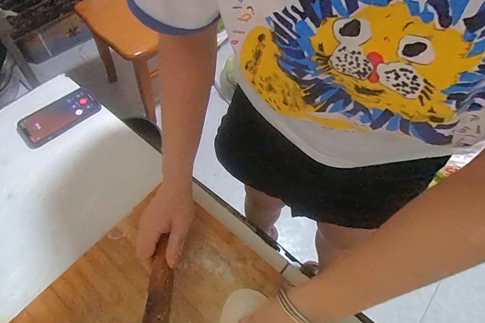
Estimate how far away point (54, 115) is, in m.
0.591
